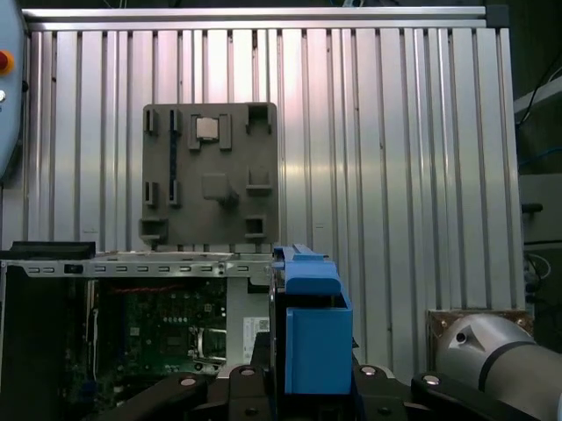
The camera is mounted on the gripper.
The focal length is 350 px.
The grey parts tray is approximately 8.1 inches in width.
